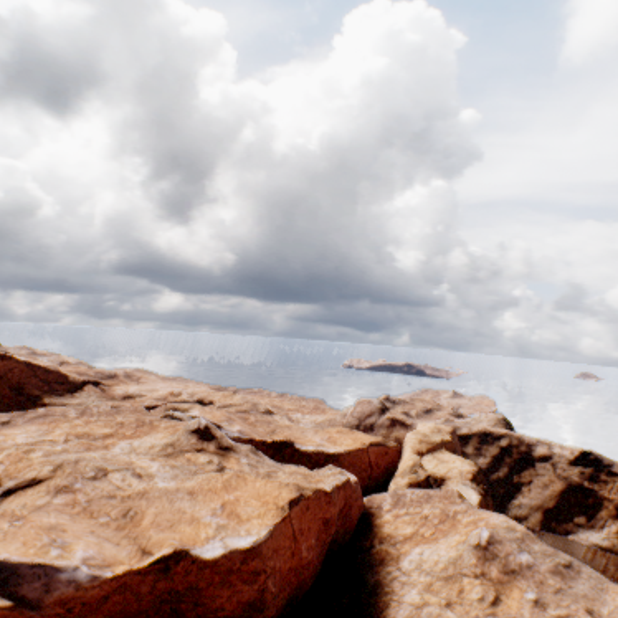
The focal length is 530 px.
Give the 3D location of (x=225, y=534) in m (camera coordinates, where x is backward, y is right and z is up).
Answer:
(-32.04, -4.98, -13.11)

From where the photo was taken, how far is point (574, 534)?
65931 millimetres

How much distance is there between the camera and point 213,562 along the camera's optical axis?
1162 inches

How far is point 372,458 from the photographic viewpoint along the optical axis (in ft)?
213

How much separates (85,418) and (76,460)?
735 inches

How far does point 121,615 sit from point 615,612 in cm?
3009

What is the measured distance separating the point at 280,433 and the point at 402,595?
3127cm

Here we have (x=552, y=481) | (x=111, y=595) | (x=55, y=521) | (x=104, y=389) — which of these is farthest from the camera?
(x=104, y=389)

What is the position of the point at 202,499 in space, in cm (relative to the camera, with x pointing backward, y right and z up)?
(-3582, -713, -1249)

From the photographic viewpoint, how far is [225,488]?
122ft

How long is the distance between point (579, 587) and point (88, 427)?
43631 mm

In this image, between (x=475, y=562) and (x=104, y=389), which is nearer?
(x=475, y=562)

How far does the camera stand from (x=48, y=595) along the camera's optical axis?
24677 millimetres

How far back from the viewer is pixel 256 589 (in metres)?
32.0

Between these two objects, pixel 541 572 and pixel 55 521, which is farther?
pixel 541 572

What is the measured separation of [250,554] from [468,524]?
23334mm

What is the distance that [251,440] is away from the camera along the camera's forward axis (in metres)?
60.3

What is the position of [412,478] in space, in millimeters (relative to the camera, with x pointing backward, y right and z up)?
(-60628, 11180, -18466)

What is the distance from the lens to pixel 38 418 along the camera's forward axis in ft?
174

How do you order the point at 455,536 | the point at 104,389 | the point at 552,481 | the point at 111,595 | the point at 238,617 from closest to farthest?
1. the point at 111,595
2. the point at 238,617
3. the point at 455,536
4. the point at 552,481
5. the point at 104,389

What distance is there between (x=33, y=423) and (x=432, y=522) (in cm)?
3860

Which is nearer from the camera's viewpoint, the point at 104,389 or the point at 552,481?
the point at 552,481

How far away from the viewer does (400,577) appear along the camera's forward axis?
42.8m
